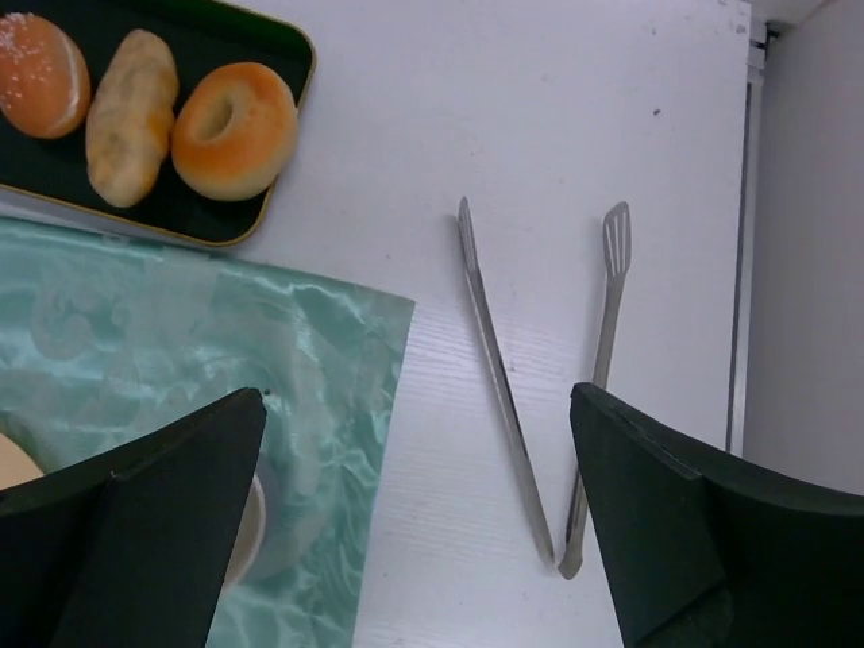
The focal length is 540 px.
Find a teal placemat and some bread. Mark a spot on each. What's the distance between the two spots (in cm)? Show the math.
Teal placemat: pixel (127, 334), depth ≈ 35.2 cm
Bread: pixel (235, 131), depth ≈ 33.6 cm
Gap across the image ≈ 15.0 cm
Depth gap = 35.2 − 33.6 = 1.6 cm
Total distance = √(gap across the image² + depth gap²) = √(15.0² + 1.6²) = 15.1 cm
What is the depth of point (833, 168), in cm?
42.7
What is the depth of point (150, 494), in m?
0.091
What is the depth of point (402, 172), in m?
0.408
